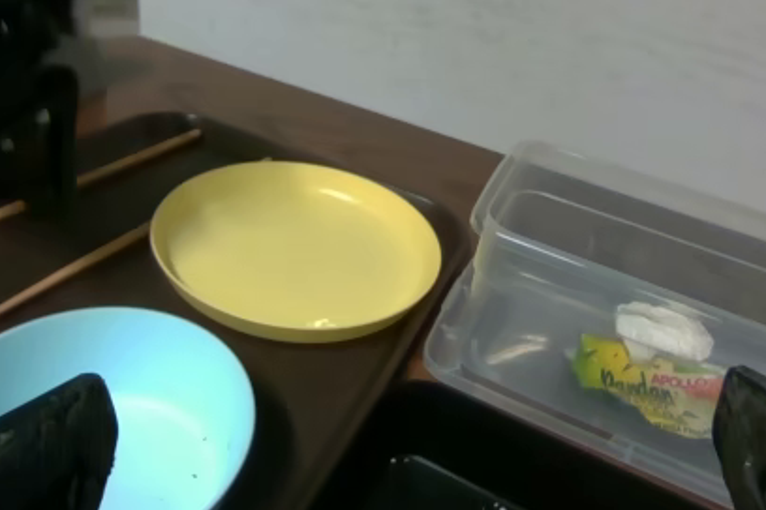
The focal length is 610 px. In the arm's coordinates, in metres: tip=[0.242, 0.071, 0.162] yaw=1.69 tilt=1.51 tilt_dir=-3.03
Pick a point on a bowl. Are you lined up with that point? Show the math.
Bowl: at (297, 252)
Going straight down, the gripper lands: below the picture
Error right in the picture ≈ -0.048 m
Error up in the picture ≈ 0.275 m
Picture right, in the arm's axes = (cos(yaw), sin(yaw)) = (cos(1.69), sin(1.69)) = (-0.119, 0.993)
Picture up, in the arm's axes = (-sin(yaw), cos(yaw)) = (-0.993, -0.119)
Move = error right × picture right + error up × picture up = -0.048 × (-0.119, 0.993) + 0.275 × (-0.993, -0.119) = (-0.267, -0.080) m
New position = tip + move = (0.242, 0.071) + (-0.267, -0.080) = (-0.025, -0.009) m
Length of the move = √((-0.267)² + (-0.080)²) = 0.279 m
Lined up (within 0.02 m)? 0.279 ≥ 0.02, so no
